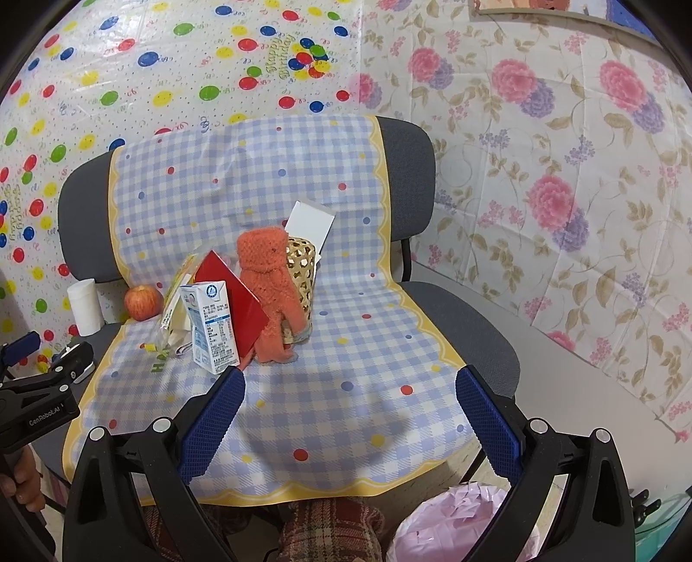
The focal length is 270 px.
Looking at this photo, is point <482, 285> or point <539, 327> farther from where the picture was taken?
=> point <482, 285>
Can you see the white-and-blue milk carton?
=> yep
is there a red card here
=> yep
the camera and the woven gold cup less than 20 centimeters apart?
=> nope
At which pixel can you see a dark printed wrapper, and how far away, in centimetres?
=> not found
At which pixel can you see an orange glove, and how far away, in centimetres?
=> <270, 285>, 29.0 centimeters
